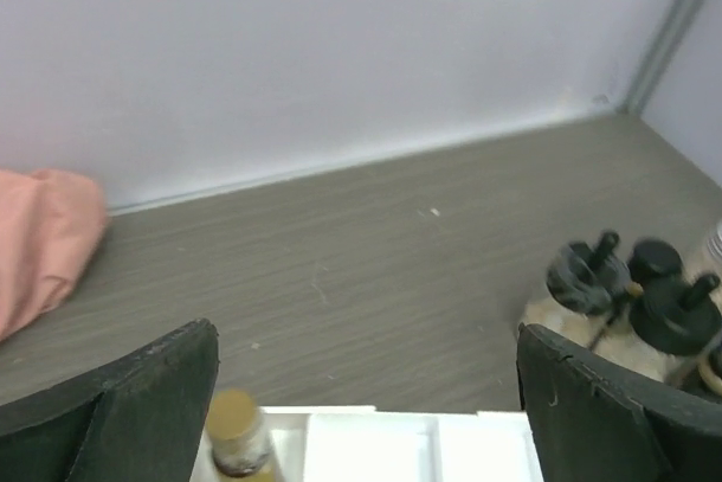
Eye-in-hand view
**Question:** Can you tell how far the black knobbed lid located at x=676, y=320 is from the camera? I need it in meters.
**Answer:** It's about 0.389 m away.

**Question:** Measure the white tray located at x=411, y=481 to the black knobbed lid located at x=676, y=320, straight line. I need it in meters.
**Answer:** That's roughly 0.238 m.

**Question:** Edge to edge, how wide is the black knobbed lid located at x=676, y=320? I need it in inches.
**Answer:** That'd be about 2.6 in.

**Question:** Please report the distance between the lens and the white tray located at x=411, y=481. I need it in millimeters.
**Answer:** 397 mm.

